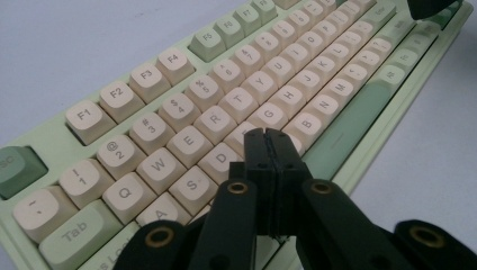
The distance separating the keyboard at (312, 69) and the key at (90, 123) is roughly 13 centimeters.
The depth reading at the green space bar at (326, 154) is 13 centimeters.
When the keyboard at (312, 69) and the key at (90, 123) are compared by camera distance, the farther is the keyboard.
